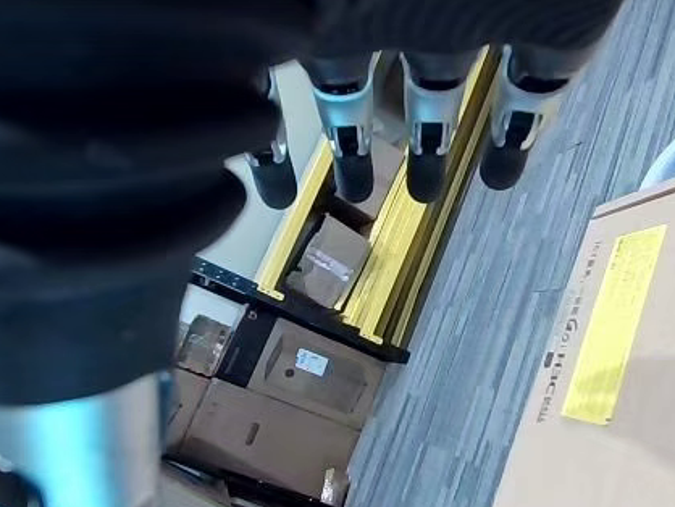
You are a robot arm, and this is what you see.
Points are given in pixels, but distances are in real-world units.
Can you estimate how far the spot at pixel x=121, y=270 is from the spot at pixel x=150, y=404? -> Straight line: 25 mm.
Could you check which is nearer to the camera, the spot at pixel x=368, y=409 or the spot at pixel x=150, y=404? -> The closer one is the spot at pixel x=150, y=404.
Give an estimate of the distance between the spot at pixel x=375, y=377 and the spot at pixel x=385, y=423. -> ~275 mm
